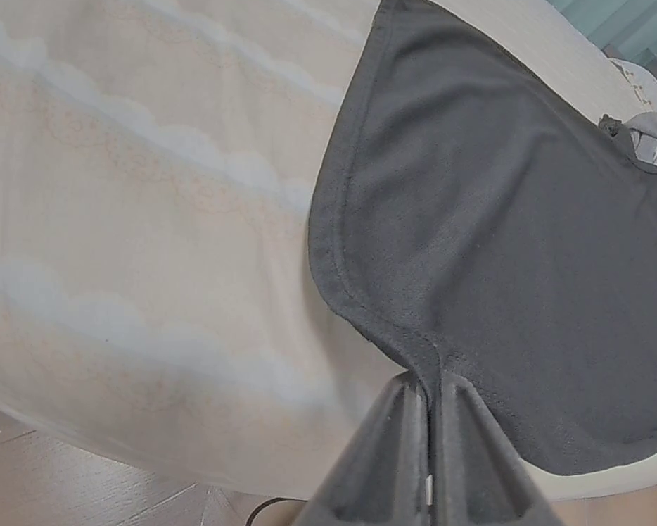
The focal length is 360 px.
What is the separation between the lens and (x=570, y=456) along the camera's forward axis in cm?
16.4

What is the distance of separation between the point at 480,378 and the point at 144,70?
206mm

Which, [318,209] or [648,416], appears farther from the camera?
[648,416]

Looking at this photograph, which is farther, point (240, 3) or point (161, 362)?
point (240, 3)

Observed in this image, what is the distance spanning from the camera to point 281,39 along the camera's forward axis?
19.8cm

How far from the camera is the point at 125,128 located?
0.137 meters

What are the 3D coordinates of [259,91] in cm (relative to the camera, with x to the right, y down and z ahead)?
(-3.8, -8.5, 17.5)

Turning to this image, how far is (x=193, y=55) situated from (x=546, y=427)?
0.260 m

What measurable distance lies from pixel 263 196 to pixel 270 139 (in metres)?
0.032

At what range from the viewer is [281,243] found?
15.1 cm

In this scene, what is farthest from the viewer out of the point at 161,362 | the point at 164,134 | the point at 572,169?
the point at 572,169

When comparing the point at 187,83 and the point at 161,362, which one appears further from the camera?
the point at 187,83

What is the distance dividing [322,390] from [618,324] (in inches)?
9.71

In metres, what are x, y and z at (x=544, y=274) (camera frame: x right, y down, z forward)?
(0.139, 0.012, 0.213)

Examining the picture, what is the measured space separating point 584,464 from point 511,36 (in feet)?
1.758

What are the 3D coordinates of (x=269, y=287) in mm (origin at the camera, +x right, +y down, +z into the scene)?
(-22, 9, 142)

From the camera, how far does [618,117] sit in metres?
0.584

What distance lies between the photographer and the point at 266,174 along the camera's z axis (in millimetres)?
159

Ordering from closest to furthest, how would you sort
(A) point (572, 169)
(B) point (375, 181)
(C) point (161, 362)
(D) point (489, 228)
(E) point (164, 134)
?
(C) point (161, 362) → (E) point (164, 134) → (B) point (375, 181) → (D) point (489, 228) → (A) point (572, 169)

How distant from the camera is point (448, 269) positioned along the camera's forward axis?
0.577 feet

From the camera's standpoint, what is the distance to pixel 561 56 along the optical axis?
1.818 ft

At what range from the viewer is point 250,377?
5.15 inches

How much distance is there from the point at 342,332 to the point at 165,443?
78 mm
